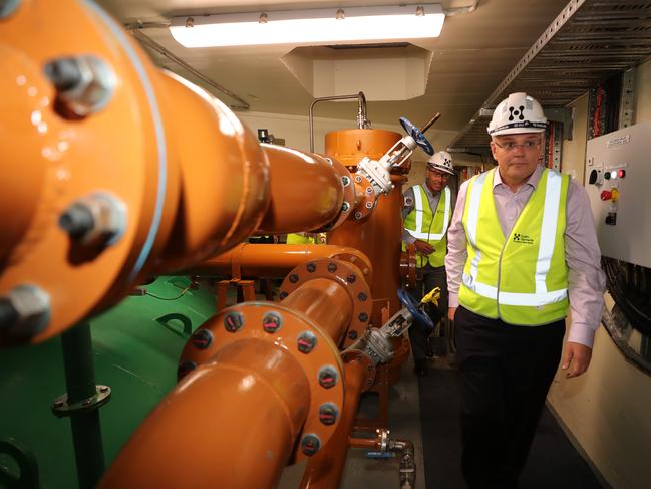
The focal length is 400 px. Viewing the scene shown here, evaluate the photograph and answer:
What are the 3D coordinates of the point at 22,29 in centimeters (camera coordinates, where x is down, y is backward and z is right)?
(-13, -25, -19)

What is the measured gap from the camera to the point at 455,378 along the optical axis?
309 cm

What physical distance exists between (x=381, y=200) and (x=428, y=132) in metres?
2.82

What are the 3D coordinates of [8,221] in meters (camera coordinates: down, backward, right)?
(-0.01, -0.24, -0.19)

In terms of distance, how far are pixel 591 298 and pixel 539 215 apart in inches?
13.7

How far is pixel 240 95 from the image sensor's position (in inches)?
148

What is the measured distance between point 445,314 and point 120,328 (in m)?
2.72

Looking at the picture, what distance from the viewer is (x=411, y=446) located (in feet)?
5.33

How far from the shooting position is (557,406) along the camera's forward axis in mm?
2555

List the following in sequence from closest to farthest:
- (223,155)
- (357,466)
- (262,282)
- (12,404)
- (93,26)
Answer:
(93,26) < (223,155) < (12,404) < (357,466) < (262,282)

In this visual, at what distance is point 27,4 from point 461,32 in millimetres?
2383

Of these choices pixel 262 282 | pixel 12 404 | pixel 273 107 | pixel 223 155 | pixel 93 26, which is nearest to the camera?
pixel 93 26

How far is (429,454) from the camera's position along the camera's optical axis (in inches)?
86.6

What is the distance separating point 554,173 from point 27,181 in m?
1.72

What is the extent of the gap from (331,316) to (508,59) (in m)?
2.39

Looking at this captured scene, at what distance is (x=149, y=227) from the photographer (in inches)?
10.7

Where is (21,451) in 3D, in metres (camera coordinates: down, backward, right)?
(0.42, -0.81, -0.61)

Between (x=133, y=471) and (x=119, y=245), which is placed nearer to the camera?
(x=119, y=245)

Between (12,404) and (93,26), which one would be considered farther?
(12,404)

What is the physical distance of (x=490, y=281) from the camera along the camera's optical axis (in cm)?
161

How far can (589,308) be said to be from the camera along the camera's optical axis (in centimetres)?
145

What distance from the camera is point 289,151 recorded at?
664mm

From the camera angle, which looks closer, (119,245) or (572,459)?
(119,245)
